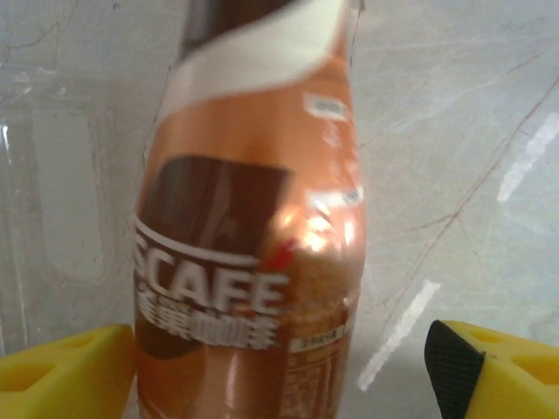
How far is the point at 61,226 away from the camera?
0.150 metres

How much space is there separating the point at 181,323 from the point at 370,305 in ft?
0.242

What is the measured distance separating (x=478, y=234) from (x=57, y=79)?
156mm

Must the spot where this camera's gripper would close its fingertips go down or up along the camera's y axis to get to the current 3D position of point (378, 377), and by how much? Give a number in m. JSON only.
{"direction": "down", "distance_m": 0.028}

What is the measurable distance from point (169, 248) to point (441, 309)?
93 millimetres

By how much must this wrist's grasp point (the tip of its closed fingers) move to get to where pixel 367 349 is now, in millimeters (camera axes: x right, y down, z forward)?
(33, 16, 34)

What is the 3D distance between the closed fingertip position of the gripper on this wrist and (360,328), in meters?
0.044

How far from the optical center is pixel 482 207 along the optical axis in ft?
0.331

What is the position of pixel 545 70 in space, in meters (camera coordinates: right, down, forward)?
(0.069, -0.036, 0.087)

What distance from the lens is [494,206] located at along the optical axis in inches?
3.93

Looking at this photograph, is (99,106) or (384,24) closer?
(384,24)

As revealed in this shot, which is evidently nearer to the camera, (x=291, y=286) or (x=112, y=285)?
(x=291, y=286)

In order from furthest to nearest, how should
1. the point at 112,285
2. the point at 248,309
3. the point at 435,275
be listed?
1. the point at 112,285
2. the point at 435,275
3. the point at 248,309

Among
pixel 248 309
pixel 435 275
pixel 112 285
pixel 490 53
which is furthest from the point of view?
pixel 112 285

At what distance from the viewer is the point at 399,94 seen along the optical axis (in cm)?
9.8

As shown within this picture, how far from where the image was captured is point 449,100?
95mm

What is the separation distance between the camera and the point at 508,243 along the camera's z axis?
102 millimetres

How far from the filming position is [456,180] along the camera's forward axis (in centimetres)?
10.1

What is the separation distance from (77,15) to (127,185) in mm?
61

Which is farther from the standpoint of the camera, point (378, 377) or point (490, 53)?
point (378, 377)

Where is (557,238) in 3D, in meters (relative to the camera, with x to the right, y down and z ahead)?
(0.081, 0.008, 0.098)

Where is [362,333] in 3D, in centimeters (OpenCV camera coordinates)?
(3.2, 4.5, 12.5)

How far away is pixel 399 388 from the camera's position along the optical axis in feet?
0.418

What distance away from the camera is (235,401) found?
0.235 ft

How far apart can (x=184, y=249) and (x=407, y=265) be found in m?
0.077

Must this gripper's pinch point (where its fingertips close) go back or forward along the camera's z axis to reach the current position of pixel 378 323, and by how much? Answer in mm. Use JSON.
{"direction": "forward", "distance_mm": 29}

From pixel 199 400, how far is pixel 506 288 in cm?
9.6
